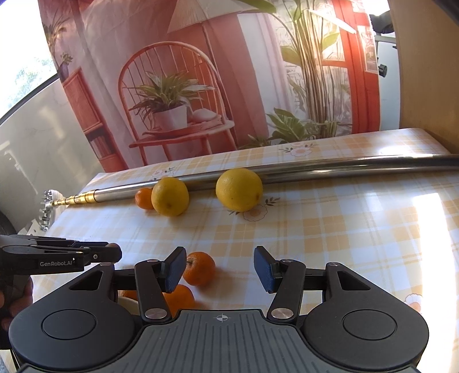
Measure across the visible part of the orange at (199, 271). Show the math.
Physical size ≈ 3.4 cm
Opposite edges: (196, 286), (204, 252)
Size in the image = √((204 - 196)² + (286 - 252)²) = 35 px
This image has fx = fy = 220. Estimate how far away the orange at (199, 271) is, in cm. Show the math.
Depth = focal length × physical size / size in the image = 220 × 3.4 / 35 = 21.4 cm
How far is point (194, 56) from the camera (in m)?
0.552
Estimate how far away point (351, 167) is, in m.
0.249
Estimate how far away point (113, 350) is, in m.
0.038
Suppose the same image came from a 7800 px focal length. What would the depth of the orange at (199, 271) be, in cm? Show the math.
Depth = focal length × physical size / size in the image = 7800 × 3.4 / 35 = 757.7 cm
